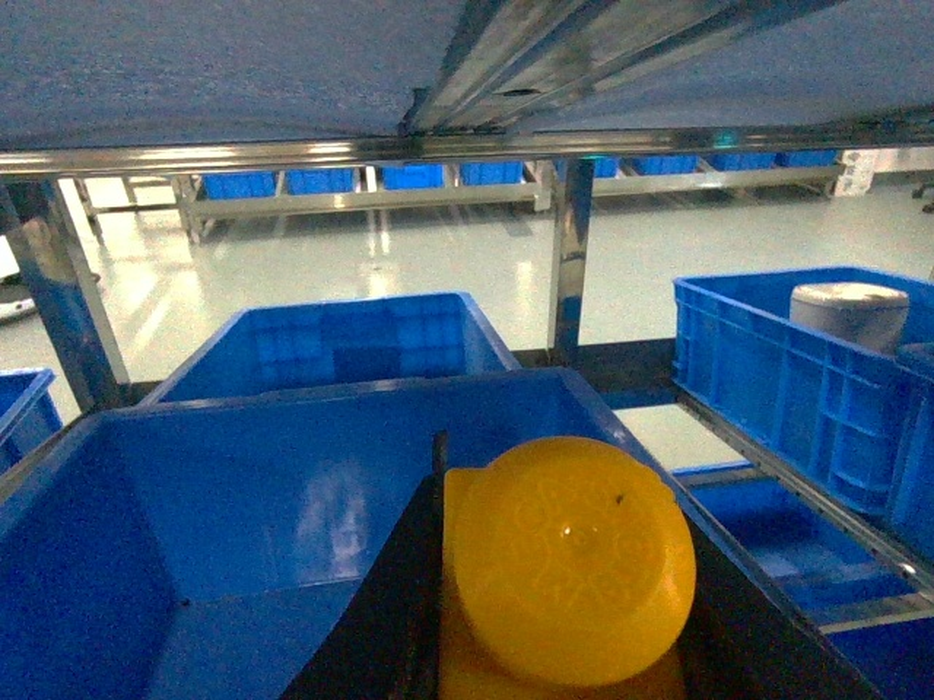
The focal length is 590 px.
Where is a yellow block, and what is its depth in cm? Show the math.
Location: (571, 560)
Edge pixels: (442, 568), (695, 568)
Apparent size = 695 - 442 = 253 px
Actual size ≈ 2.9 cm
Depth = focal length · actual size / apparent size = 590 · 2.9 / 253 = 6.8 cm
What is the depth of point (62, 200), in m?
0.711
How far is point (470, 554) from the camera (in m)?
0.066
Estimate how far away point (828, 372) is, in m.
0.582
